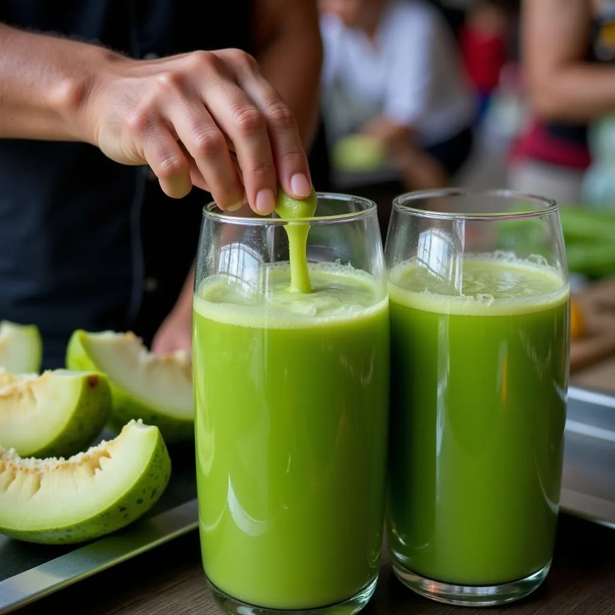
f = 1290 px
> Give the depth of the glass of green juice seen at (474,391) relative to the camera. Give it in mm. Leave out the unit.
475
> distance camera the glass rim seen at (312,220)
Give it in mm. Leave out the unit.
450
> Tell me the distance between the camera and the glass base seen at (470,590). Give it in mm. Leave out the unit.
488
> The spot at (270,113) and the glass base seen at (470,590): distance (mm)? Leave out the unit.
194
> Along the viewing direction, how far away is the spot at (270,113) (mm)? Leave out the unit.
462
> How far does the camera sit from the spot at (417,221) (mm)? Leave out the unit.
485
